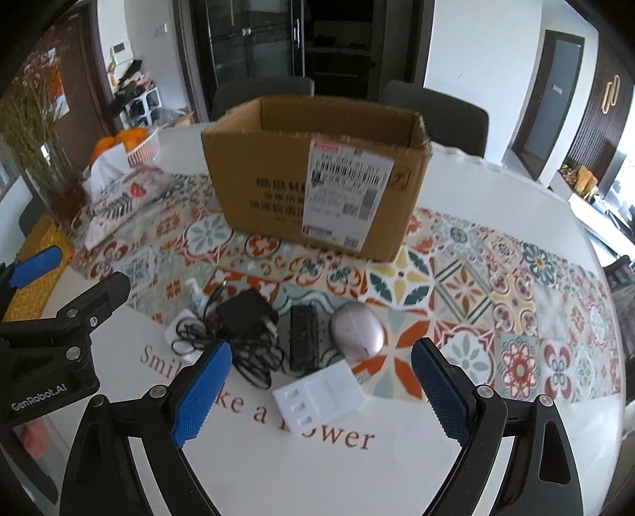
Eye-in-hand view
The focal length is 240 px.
| range to the small bottle located at <195, 296> | 24.7 centimeters |
| depth at the open cardboard box located at <314, 175> | 21.9 centimeters |
| estimated 3D distance, the small bottle located at <195, 296> to the silver mouse located at <357, 332> | 17.9 centimeters |
| Euclidean distance the open cardboard box located at <314, 175> to the white charger located at <183, 324> | 20.0 centimeters |
| camera range to the silver mouse located at <357, 332> | 22.2 centimeters |
| the spot at <414, 169> vs the white charger located at <183, 324> nearer | the spot at <414, 169> |
| the white plastic tray located at <322, 397> camera depth | 20.0 centimeters |
| lens-to-spot at <387, 364> distance | 23.1 centimeters |
